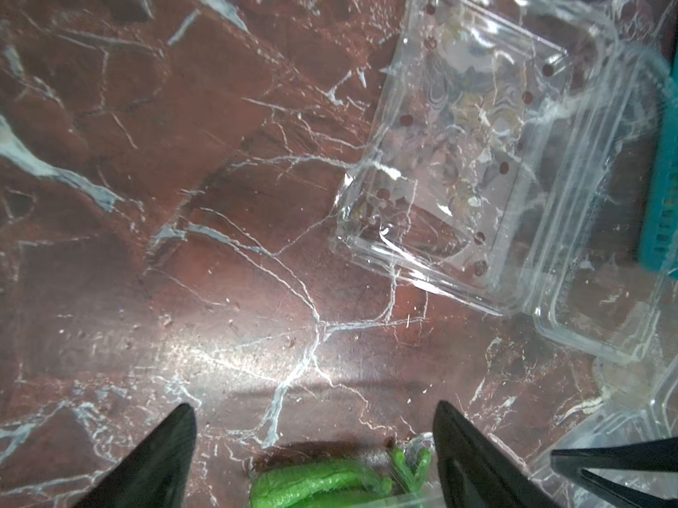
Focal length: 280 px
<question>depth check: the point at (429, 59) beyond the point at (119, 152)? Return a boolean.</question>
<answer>true</answer>
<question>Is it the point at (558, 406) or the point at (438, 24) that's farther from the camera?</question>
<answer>point at (558, 406)</answer>
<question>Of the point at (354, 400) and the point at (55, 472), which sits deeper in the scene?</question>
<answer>point at (354, 400)</answer>
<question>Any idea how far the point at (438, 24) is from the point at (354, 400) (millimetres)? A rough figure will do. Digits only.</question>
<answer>240</answer>
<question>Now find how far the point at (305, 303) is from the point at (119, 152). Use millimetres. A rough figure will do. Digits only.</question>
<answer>122</answer>
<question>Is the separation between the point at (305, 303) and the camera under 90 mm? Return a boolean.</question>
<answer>false</answer>
